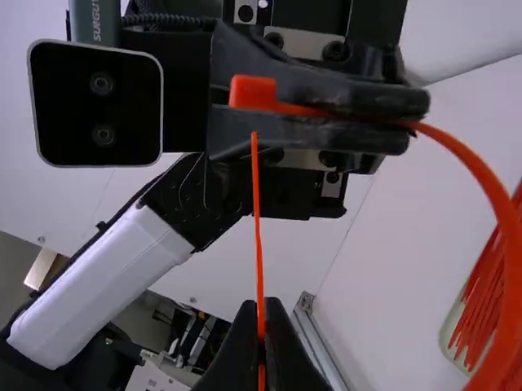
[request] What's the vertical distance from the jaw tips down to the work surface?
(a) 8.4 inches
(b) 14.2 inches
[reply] (b) 14.2 inches
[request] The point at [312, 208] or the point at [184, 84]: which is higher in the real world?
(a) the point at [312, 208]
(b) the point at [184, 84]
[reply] (b) the point at [184, 84]
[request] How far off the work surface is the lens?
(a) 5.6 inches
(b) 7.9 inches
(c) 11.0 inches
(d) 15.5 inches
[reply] (d) 15.5 inches
